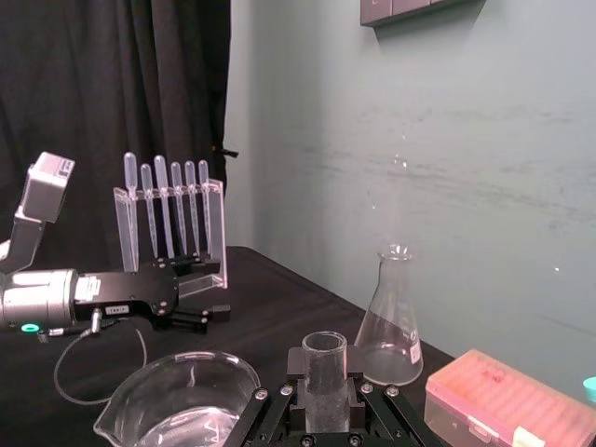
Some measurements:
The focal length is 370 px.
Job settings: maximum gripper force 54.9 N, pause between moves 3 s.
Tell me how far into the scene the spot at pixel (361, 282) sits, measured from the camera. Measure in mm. 970mm
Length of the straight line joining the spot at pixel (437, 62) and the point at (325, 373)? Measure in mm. 707mm
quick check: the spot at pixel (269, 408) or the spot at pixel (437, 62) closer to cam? the spot at pixel (269, 408)
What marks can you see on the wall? The wall has faint dark horizontal scuffs and a few small white specks.
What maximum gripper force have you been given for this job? My maximum gripper force is 54.9 N.
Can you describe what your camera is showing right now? A lab-style table with a black covering holds a glass dish, a conical flask, a rack of plastic pipettes and a pink-lidded box, with another robot arm on the left and a clear cylindrical container at my gripper.
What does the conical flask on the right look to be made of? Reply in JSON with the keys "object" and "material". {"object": "conical flask", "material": "clear glass"}
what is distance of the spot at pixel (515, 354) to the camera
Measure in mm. 667mm
